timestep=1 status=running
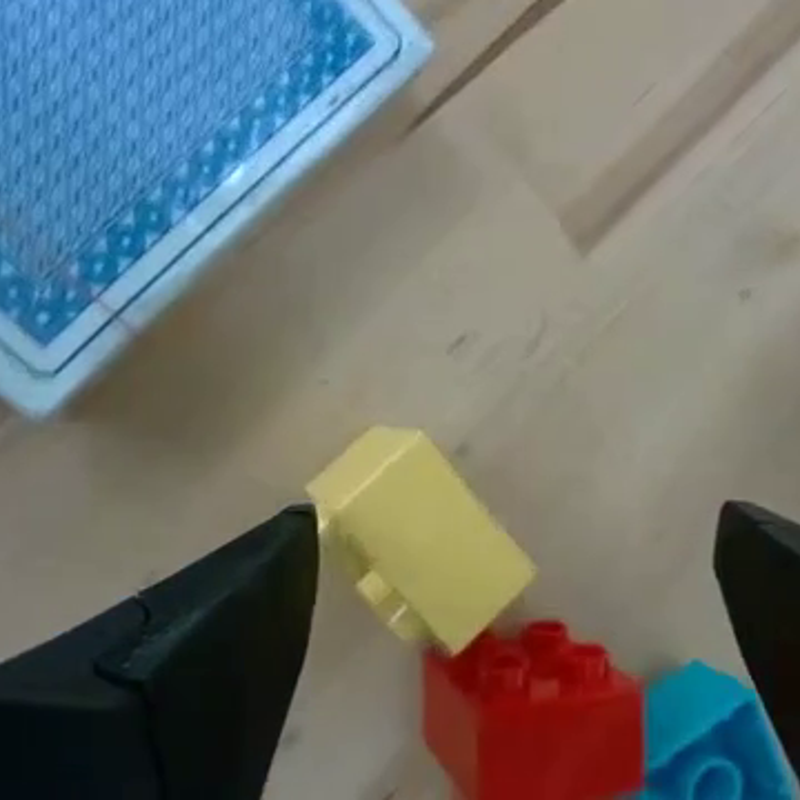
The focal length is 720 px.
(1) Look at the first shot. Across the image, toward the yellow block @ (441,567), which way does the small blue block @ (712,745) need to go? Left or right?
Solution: Left
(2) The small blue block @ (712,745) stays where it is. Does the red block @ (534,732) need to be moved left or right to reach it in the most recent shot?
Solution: Right
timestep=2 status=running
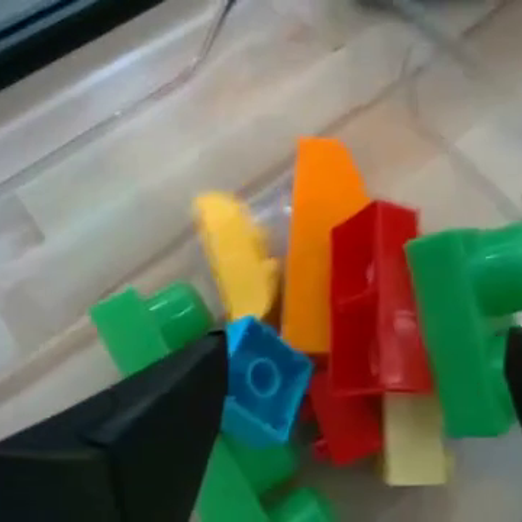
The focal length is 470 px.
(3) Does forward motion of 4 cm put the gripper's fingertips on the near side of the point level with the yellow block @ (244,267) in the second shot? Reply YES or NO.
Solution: YES
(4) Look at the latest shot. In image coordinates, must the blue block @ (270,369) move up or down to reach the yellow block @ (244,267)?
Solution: Up
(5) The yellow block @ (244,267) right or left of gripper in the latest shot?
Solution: Left
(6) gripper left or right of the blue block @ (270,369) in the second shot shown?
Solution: Right
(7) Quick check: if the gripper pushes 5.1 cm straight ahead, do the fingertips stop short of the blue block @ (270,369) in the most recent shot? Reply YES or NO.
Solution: NO
